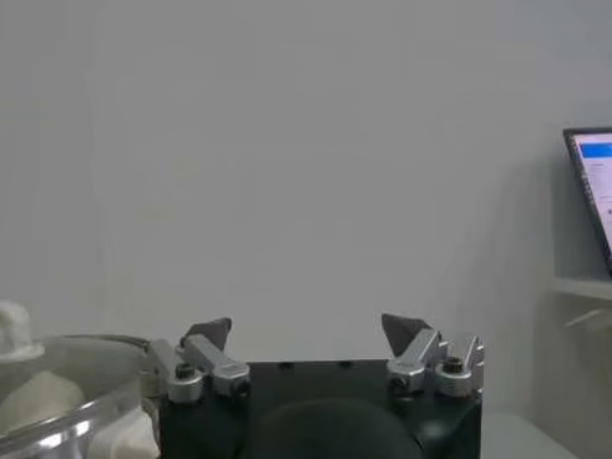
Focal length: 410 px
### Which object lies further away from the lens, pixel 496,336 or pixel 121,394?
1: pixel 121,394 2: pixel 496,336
2

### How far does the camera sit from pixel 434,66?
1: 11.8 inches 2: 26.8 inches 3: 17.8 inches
2

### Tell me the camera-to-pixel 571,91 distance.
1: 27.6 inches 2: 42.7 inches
1

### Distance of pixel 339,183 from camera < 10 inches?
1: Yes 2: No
2

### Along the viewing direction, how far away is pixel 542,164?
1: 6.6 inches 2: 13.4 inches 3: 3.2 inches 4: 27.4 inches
4

